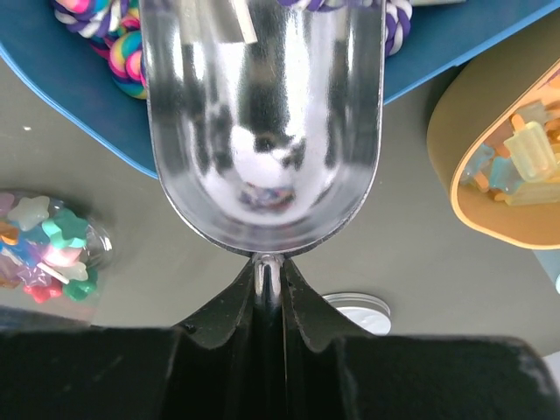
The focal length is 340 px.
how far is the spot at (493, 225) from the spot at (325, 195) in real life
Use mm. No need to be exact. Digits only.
105

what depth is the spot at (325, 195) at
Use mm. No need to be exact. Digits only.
103

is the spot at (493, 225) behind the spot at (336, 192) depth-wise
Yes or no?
yes

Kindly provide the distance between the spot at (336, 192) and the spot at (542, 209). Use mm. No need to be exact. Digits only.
132

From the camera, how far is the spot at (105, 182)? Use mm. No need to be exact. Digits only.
185

